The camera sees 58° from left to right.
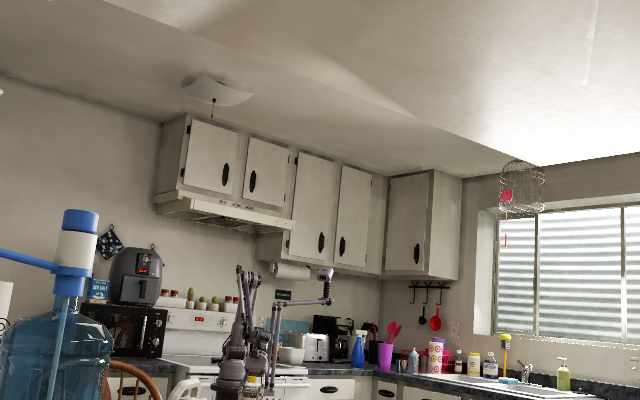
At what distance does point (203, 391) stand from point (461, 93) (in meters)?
1.894

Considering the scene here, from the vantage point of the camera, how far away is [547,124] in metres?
2.457

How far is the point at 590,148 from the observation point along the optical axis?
8.891ft

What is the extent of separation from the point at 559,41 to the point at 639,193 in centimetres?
202.6

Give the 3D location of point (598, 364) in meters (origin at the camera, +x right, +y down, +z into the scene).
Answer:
(1.613, 0.953, 3.361)

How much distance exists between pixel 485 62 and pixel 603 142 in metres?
1.003

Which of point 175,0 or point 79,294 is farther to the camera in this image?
point 175,0

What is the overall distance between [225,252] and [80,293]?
243.6 centimetres

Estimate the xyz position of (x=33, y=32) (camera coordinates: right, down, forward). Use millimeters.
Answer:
(-1280, -749, 2593)

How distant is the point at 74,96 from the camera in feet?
11.051

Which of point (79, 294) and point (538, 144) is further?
point (538, 144)

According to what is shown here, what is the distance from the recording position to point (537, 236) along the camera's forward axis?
403.9 cm

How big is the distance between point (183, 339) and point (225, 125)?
52.84 inches

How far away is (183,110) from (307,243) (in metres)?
1.203

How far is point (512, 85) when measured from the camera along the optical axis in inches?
82.93

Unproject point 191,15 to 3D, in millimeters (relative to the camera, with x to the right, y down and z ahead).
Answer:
(-402, -578, 1816)

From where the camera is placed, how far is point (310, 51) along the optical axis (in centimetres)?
198.7

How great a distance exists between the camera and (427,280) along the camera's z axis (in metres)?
4.450

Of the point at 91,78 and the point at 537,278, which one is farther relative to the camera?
the point at 537,278

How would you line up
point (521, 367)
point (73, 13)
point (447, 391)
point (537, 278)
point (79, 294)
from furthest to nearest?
point (537, 278)
point (521, 367)
point (447, 391)
point (73, 13)
point (79, 294)

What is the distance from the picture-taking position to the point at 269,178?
3.783 meters

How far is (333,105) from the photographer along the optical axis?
3.139 m

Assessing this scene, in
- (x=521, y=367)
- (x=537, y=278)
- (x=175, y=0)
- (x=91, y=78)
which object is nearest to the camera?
(x=175, y=0)
